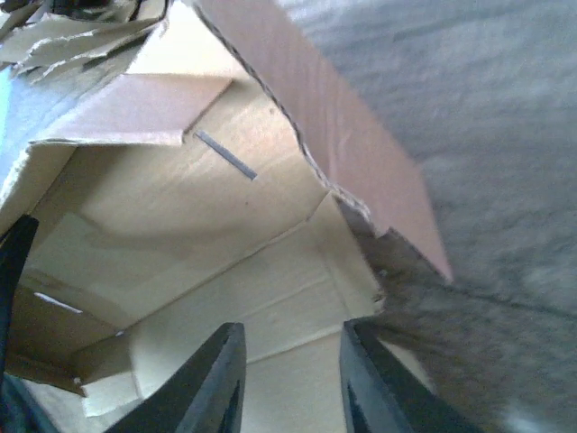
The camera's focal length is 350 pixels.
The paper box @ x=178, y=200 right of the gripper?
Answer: no
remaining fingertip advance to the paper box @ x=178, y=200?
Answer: about 74 millimetres
